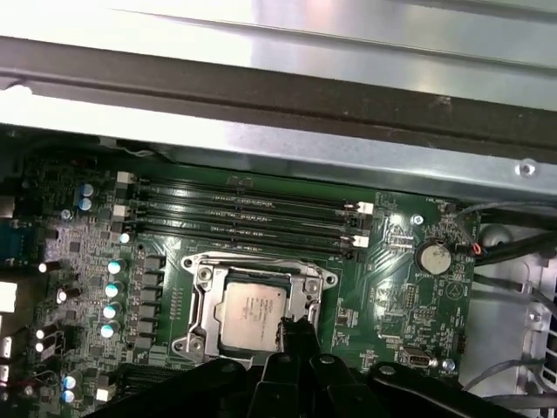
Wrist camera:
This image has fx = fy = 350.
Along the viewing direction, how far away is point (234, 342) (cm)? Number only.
21.9
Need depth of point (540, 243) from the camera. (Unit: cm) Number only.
23.5
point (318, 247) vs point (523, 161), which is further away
point (318, 247)
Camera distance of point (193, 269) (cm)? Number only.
22.4
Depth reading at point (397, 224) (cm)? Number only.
22.8
